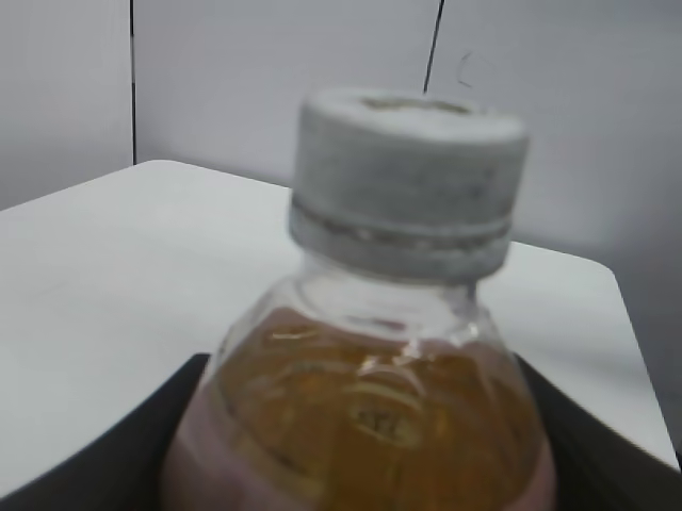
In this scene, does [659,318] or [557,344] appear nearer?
[557,344]

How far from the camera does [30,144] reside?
1.783 feet

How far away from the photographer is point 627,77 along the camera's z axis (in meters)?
0.498

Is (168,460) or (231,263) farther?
(231,263)

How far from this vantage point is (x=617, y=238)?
21.86 inches

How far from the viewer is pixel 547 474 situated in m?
0.087

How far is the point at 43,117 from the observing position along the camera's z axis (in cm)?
55.1

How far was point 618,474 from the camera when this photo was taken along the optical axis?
7.3cm

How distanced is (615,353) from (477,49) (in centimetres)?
31.8

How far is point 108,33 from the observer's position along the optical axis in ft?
1.952

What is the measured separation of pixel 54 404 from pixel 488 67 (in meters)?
0.473

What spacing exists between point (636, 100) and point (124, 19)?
553mm

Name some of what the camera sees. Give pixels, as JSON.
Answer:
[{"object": "cap", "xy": [407, 181]}]

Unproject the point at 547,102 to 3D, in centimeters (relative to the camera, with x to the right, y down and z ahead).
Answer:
(20.7, -13.6, 52.9)

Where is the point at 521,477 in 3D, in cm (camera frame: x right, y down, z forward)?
(3.4, 4.4, 9.8)

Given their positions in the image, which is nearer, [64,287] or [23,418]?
[23,418]

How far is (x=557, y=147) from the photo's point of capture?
1.777ft

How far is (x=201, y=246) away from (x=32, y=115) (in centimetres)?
25.1
